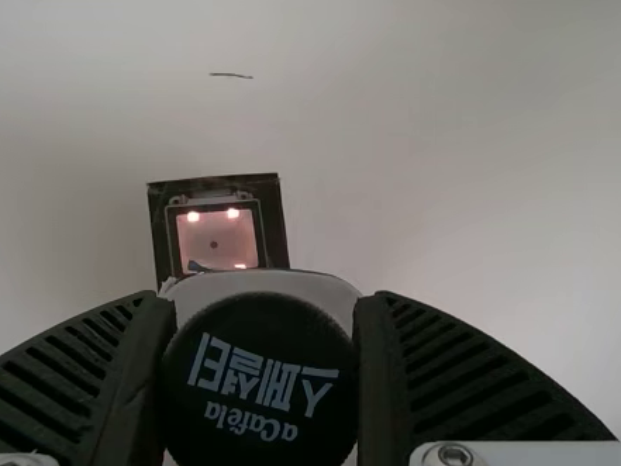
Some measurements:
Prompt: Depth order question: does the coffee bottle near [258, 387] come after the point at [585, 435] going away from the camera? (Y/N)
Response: Y.

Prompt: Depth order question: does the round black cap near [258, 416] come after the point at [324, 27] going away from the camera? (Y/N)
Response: N.

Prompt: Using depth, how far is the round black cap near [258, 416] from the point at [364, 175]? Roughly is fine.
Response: Around 23 centimetres, point to point.

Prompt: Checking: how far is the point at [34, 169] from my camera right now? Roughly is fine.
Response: It's 28 centimetres away.

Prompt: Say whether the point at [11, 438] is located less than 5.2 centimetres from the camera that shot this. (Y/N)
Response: N.

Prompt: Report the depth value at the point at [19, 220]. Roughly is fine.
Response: Somewhere near 27 centimetres.

